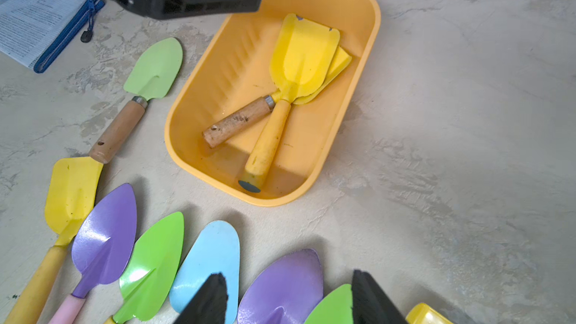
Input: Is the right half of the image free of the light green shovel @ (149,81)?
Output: Yes.
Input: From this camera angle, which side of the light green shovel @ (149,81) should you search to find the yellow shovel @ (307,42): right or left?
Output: Right.
